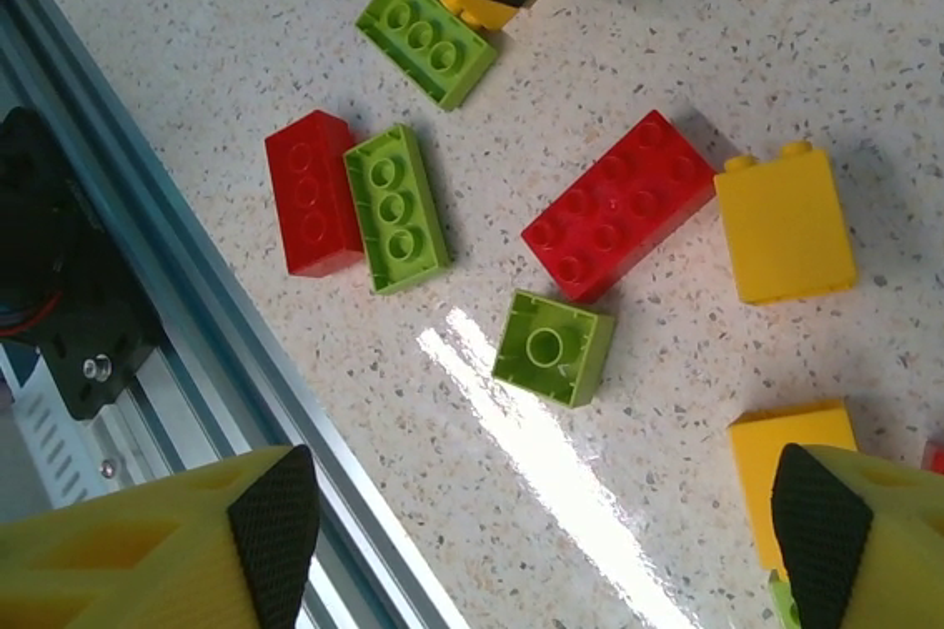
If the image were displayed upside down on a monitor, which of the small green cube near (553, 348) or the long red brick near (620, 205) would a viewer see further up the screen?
The small green cube.
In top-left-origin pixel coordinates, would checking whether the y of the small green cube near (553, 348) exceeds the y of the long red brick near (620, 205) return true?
Yes.
